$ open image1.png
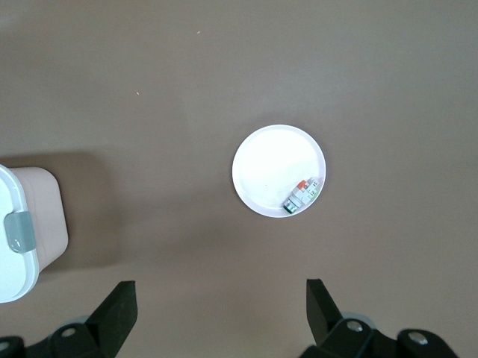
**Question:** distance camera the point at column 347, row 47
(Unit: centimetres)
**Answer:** Approximately 55.2 centimetres.

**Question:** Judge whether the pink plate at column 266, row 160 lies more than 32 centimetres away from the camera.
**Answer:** yes

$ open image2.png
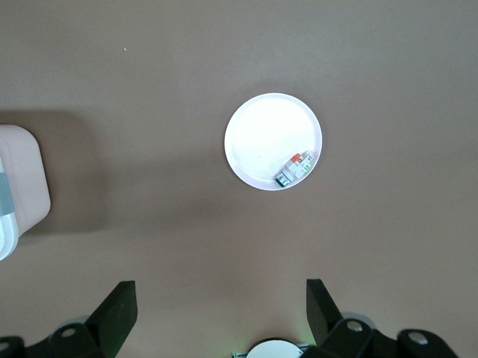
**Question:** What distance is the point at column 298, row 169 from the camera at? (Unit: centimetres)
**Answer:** The camera is 54.0 centimetres from the point at column 298, row 169.

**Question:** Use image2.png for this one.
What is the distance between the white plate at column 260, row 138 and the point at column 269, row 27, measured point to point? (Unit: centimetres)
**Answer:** Estimated: 19.7 centimetres.

